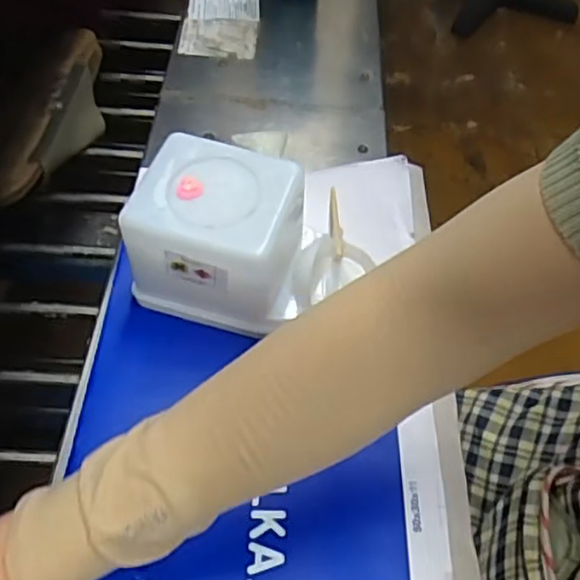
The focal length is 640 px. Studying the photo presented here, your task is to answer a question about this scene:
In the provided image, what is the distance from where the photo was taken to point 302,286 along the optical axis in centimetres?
48.7

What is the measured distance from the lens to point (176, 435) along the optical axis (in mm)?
332

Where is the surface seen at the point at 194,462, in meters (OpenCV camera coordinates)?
(-0.046, 0.082, 0.327)

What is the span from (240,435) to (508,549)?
0.23 metres

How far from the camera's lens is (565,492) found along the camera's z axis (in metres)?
0.43

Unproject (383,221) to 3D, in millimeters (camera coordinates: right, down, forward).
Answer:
(82, -61, 551)

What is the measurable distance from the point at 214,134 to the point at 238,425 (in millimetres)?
391

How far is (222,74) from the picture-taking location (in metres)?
0.69

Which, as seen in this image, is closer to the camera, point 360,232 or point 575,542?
point 575,542

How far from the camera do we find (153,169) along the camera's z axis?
1.521ft

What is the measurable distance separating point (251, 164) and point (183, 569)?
26.7cm

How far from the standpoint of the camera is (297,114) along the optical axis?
66.2cm

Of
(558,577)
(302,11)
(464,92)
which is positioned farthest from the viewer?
(464,92)

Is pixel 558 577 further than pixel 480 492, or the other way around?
pixel 480 492

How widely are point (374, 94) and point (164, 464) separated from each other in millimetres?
491

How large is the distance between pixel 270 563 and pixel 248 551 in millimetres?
15

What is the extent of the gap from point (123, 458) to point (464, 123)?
168.3 cm

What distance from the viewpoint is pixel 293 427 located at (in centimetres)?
32.7

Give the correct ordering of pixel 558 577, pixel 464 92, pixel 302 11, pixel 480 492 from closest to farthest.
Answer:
pixel 558 577, pixel 480 492, pixel 302 11, pixel 464 92

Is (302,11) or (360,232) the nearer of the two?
(360,232)

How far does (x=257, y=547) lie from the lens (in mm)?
416

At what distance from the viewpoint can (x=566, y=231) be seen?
9.89 inches

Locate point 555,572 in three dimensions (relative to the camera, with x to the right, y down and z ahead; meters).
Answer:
(0.160, 0.166, 0.399)
